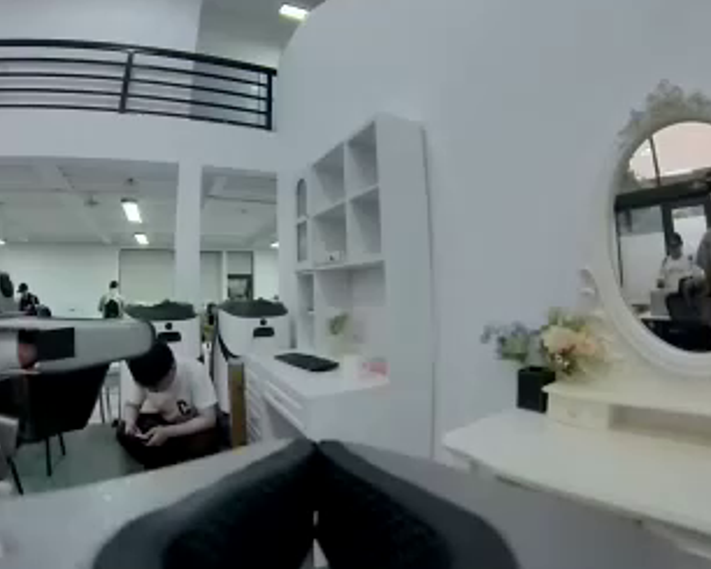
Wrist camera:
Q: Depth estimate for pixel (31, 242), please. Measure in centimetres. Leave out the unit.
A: 388.4
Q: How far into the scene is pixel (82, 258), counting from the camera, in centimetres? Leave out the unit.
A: 424.2
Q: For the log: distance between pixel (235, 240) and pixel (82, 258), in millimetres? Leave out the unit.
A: 2450
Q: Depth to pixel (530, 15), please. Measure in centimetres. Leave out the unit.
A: 106.4
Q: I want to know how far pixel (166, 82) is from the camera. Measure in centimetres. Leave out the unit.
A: 283.4
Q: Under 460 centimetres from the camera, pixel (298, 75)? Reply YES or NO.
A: YES.
